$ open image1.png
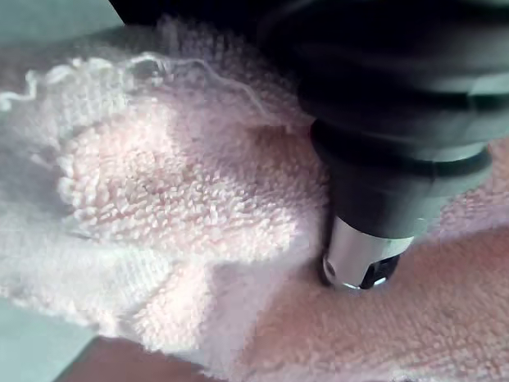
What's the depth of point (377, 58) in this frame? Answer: around 6.8 cm
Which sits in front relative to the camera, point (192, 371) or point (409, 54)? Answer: point (409, 54)
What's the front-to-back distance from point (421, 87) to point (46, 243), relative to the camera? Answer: around 4.0 cm
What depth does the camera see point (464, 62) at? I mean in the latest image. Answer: around 6.0 cm
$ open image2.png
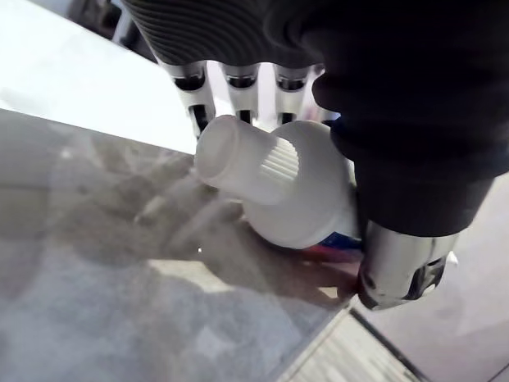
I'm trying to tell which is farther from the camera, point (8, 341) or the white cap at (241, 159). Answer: the white cap at (241, 159)
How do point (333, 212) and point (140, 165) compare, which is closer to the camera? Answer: point (333, 212)
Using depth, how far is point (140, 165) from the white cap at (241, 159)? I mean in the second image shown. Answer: around 8.4 cm
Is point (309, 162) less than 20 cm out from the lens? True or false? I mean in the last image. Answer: true
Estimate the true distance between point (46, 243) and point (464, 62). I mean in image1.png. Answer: around 15.7 cm
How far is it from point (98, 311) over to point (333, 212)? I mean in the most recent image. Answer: around 6.4 cm
